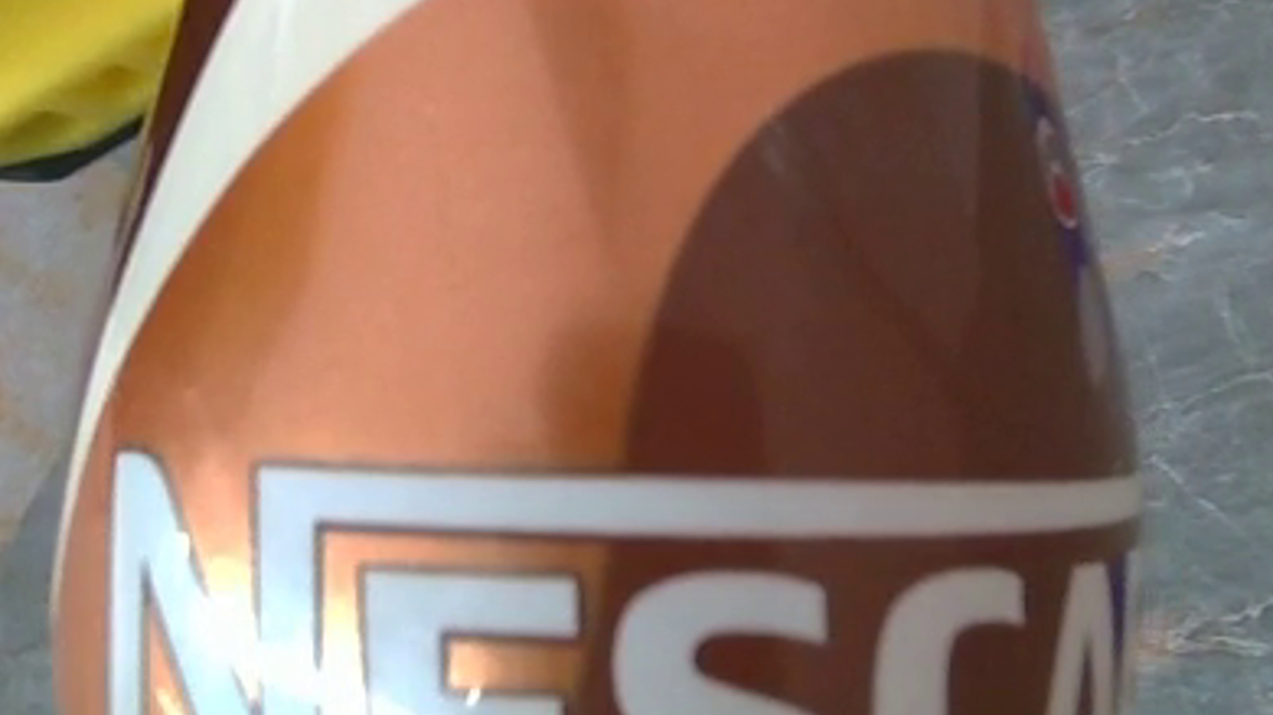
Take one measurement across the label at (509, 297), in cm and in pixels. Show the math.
True size ~ 4.8 cm
Edges: (115, 297), (1104, 297)
Apparent size = 1104 - 115 = 989 px
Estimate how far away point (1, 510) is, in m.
0.701
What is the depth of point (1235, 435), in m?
0.273
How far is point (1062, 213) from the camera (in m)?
0.062
